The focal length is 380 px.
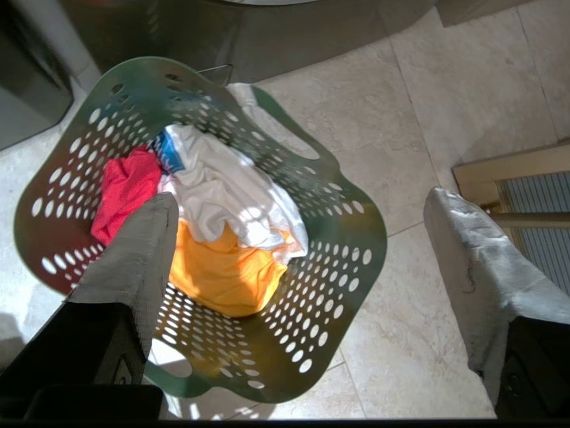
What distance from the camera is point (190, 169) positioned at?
0.56 m

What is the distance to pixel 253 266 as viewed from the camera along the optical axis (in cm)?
66.4

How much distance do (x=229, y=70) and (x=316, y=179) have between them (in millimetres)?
254

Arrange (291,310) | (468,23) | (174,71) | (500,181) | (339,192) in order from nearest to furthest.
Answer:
(174,71), (339,192), (291,310), (500,181), (468,23)

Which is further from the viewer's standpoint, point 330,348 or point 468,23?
point 468,23

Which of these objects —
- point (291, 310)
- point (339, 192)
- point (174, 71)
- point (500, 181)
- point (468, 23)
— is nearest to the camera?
point (174, 71)

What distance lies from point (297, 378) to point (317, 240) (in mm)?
241

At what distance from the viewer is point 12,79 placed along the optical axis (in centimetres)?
46.0

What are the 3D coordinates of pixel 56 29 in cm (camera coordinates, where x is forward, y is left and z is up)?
(38.6, 23.5, 19.0)

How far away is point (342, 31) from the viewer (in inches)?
24.35

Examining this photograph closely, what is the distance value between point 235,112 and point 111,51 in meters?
0.17

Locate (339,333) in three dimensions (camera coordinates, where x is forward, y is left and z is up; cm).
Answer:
(44.4, -6.3, -13.6)

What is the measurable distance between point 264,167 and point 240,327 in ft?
0.85

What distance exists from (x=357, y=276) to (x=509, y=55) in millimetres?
703

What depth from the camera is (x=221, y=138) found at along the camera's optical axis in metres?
0.56

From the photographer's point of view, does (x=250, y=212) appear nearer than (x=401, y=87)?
Yes

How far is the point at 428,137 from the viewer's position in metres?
0.82

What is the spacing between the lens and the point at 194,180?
21.99 inches

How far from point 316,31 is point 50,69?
1.234 ft

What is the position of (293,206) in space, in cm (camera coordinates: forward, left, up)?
(58.9, -1.2, 1.2)

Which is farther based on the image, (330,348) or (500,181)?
(500,181)

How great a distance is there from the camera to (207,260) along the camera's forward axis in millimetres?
606

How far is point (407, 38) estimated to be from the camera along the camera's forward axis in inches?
31.53
